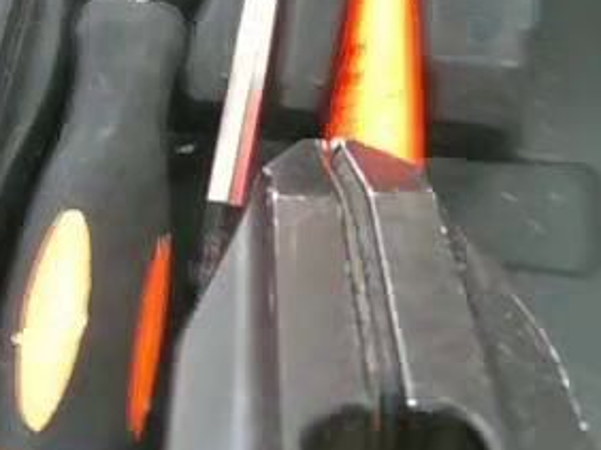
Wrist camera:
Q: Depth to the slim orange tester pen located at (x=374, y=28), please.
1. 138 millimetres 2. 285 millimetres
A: 1. 138 millimetres
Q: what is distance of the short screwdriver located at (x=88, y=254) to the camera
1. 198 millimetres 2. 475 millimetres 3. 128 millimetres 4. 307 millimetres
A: 3. 128 millimetres
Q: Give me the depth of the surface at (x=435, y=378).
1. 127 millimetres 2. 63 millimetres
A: 2. 63 millimetres
